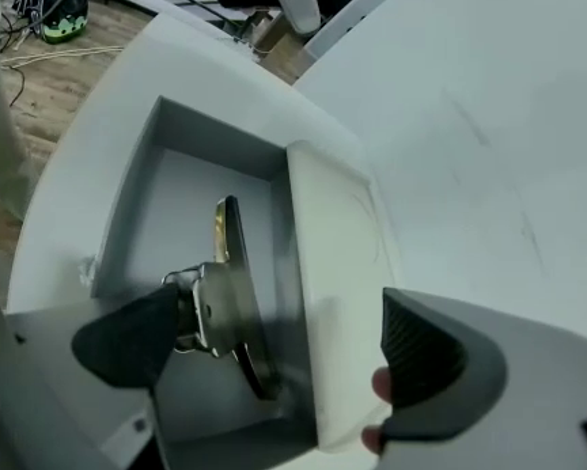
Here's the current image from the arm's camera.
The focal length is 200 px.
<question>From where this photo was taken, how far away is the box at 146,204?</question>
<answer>5.2 inches</answer>
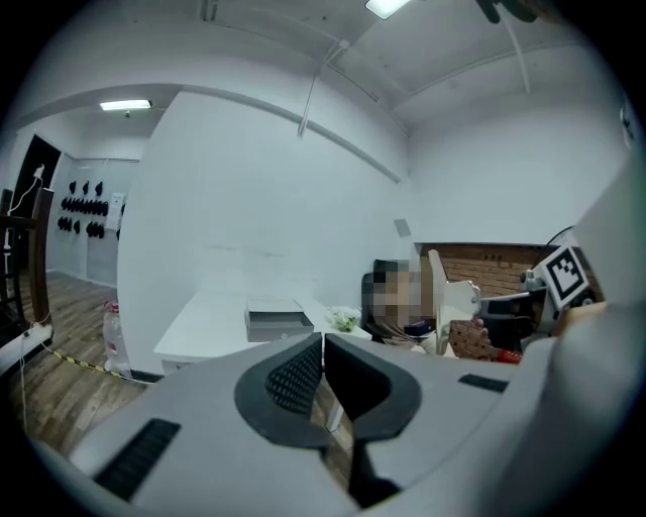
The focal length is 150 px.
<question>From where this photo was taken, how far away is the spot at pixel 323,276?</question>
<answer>48.1 inches</answer>
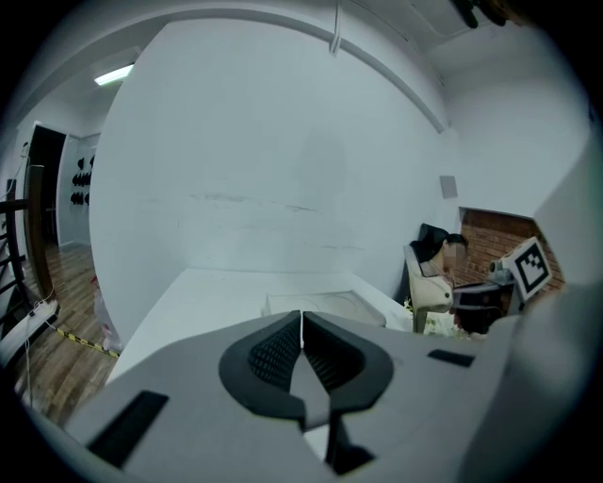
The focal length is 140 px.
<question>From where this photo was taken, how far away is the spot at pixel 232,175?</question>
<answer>18.6 inches</answer>
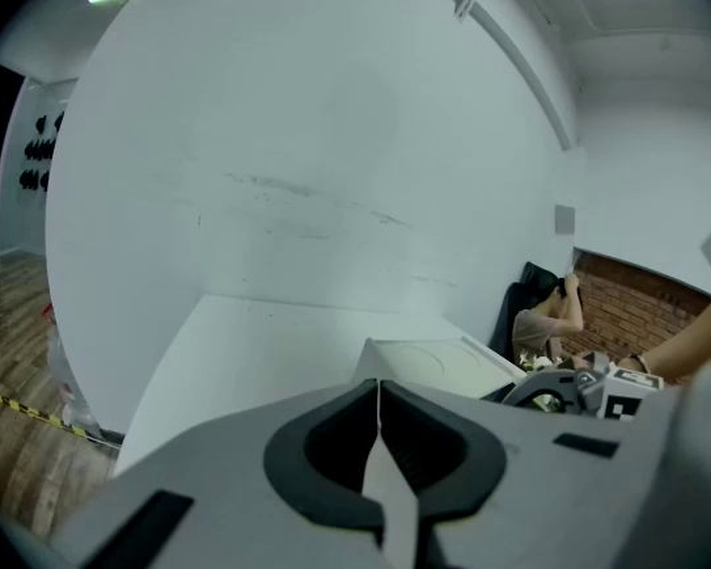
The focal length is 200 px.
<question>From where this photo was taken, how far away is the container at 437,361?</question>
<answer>11.3 inches</answer>
